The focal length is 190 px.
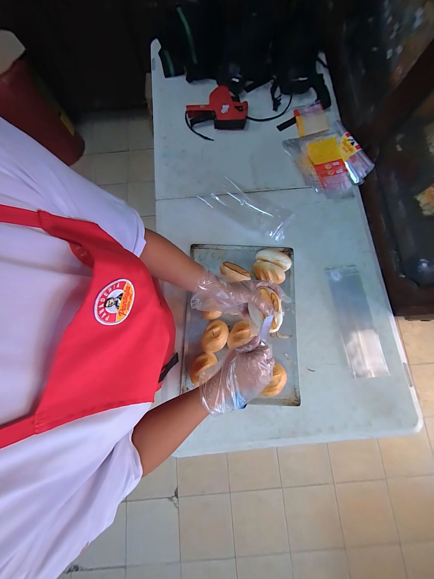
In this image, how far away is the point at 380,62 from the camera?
625 millimetres

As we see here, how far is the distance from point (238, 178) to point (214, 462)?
1.439 metres

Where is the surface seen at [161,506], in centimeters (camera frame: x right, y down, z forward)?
(-30.4, 119.8, 105.6)

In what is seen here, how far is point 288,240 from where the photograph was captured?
61.0 cm

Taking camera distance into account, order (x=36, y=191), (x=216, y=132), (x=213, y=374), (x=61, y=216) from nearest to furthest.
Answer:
(x=36, y=191) < (x=61, y=216) < (x=213, y=374) < (x=216, y=132)

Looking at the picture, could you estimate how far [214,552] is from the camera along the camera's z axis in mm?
1015

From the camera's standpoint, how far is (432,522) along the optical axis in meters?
1.029

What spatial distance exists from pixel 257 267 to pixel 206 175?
37.9cm

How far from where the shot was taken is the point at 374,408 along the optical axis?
51.0 cm

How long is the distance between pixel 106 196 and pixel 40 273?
0.581ft

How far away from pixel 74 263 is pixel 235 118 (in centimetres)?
78.1

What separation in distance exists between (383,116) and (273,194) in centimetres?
35.3

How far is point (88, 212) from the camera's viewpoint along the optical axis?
226 millimetres

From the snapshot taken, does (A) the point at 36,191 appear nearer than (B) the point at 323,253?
Yes

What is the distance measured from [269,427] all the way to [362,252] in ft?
1.905

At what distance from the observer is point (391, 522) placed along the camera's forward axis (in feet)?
3.355

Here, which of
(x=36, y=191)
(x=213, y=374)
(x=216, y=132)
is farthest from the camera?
(x=216, y=132)

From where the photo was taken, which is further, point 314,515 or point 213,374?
point 314,515

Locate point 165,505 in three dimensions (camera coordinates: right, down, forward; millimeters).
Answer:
(-286, 1192, 1059)

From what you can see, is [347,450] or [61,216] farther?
[347,450]

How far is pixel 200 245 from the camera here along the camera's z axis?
0.608 meters

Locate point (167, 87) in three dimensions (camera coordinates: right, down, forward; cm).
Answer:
(-19.1, -77.7, 73.5)

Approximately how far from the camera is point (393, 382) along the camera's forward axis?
0.514 m
